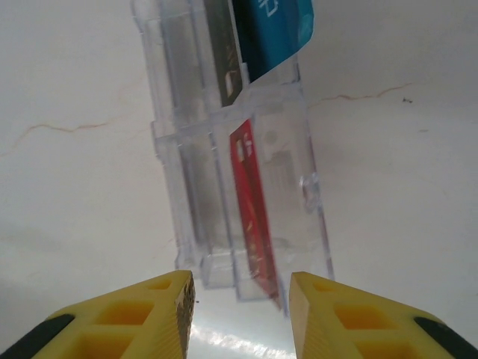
How big is the sideways gap from the hand to the dark card seen at (222,52), and which way? Round it.
1 cm left.
Need the vertical delta between the gripper's pointing axis and the dark card seen at (222,52) in end-effector coordinates.
Options: 6 cm up | 6 cm down
6 cm up
Ignoring left-right and up-down, how far ahead of the fingers along the tool axis is the blue card seen at (272,30)?
Options: 16 cm | 24 cm | 7 cm | 11 cm
7 cm
